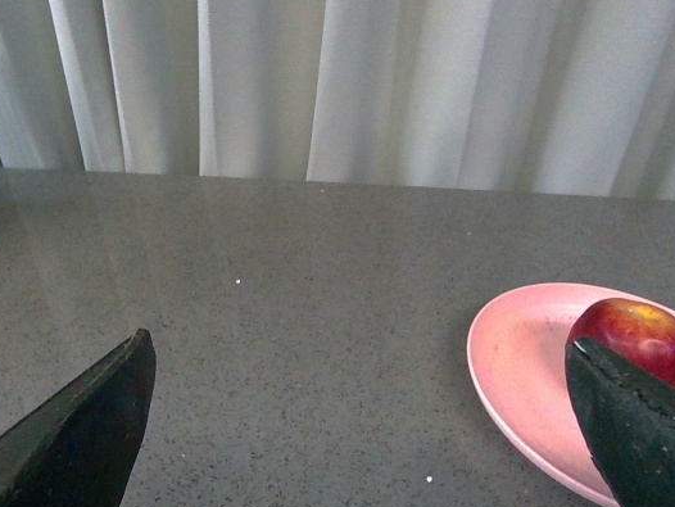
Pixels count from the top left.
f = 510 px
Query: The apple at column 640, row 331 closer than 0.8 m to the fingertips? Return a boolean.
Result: True
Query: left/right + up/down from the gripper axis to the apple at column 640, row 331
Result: Right: 0.224 m, down: 0.162 m
